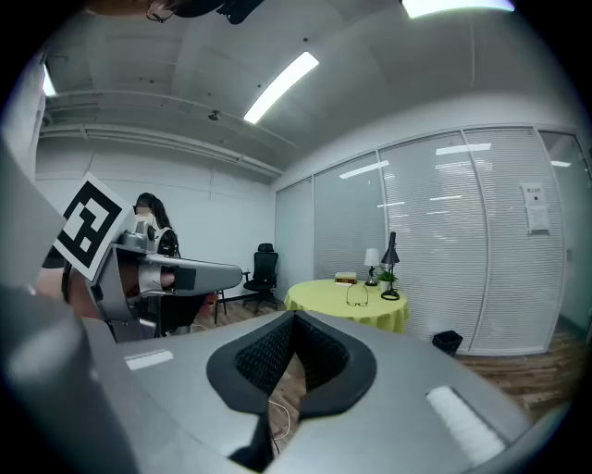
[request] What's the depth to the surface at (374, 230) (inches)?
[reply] about 62.2in
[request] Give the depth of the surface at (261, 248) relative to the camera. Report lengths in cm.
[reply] about 282.3cm
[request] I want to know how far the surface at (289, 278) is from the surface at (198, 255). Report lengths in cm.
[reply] about 174.3cm
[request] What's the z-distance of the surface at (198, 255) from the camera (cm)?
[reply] about 216.2cm
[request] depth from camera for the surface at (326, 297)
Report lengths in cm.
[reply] about 102.1cm
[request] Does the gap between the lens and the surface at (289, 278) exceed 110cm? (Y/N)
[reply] Y
